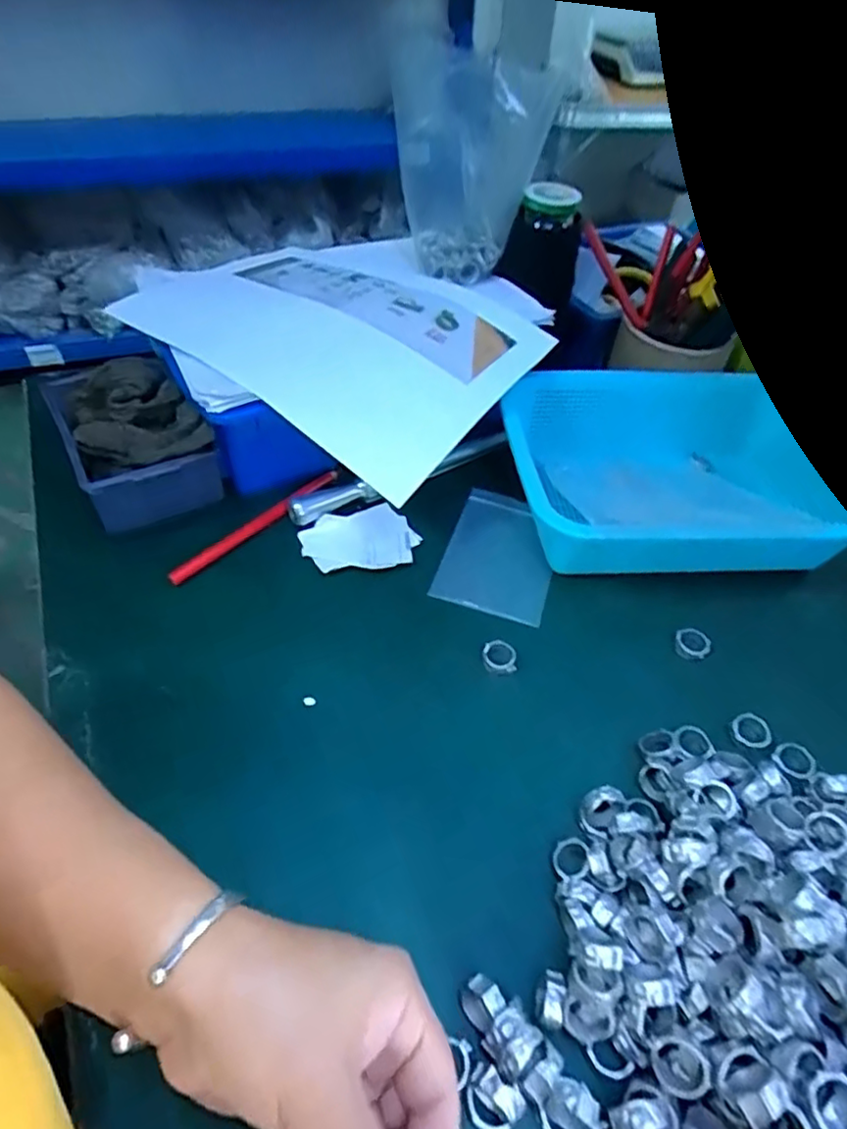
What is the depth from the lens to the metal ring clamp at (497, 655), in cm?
40.0
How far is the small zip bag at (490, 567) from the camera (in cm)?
47.6
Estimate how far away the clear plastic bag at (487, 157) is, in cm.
51.6
